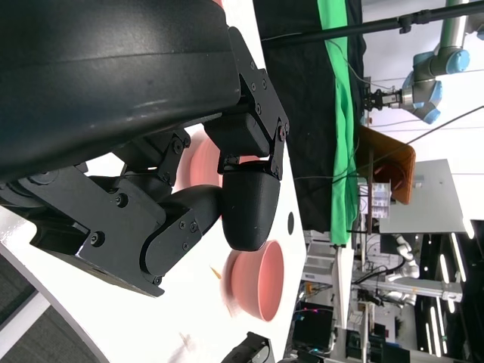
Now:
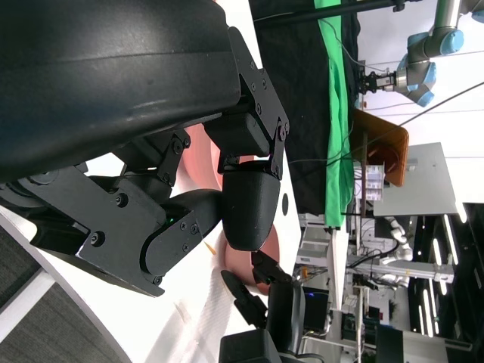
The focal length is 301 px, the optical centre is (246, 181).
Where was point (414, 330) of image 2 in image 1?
[421, 349]
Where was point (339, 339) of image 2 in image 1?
[343, 357]
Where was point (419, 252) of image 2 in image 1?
[425, 268]
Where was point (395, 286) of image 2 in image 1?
[402, 304]
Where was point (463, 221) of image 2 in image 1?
[471, 237]
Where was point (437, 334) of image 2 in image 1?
[445, 354]
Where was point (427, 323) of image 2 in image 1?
[435, 342]
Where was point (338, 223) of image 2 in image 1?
[343, 241]
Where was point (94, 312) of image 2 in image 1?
[98, 346]
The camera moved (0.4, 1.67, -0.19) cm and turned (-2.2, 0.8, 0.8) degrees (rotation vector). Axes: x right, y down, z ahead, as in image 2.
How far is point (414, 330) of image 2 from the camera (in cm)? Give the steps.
In image 1: (421, 349)
Lens distortion: small
Without the rotation = (421, 349) rotated by (2.2, -0.8, -0.8) degrees = (414, 331)
Parallax in y = 331 − 330 = 1 px, too small to triangulate
Estimated depth ≈ 443.9 cm
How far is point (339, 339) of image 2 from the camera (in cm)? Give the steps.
In image 1: (343, 357)
Lens distortion: small
Without the rotation = (343, 357) rotated by (2.2, -0.8, -0.8) degrees = (339, 340)
Parallax in y = 340 − 339 = 1 px, too small to triangulate
Estimated depth ≈ 378.8 cm
